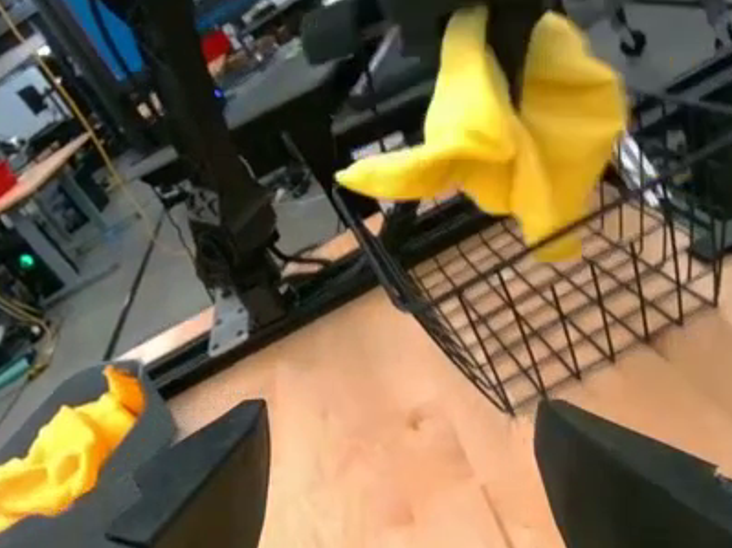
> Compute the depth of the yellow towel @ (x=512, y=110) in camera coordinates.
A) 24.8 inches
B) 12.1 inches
B
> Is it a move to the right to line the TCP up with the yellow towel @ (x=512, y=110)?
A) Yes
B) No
A
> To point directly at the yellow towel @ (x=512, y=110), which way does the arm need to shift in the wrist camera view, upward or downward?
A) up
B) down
A
